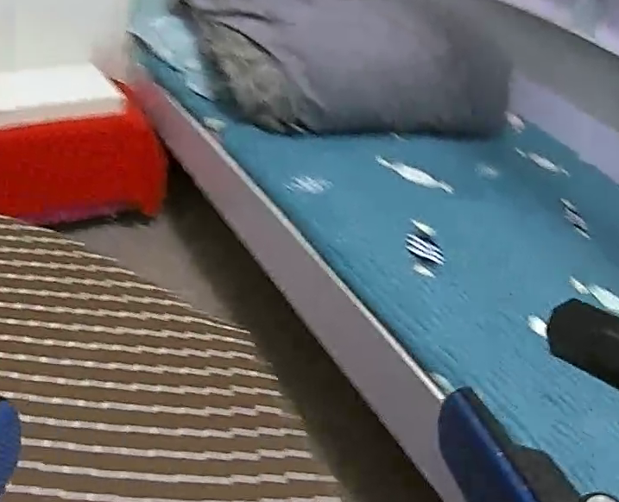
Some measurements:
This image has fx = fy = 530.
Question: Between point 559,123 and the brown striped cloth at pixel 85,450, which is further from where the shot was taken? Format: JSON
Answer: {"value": "point 559,123"}

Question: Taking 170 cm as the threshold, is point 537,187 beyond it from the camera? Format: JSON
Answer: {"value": false}

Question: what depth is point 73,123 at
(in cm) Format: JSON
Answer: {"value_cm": 120.1}

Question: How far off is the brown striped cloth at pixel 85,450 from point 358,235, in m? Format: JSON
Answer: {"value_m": 0.750}

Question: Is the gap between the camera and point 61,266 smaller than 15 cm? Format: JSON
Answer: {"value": false}

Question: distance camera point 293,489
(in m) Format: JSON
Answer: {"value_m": 0.214}

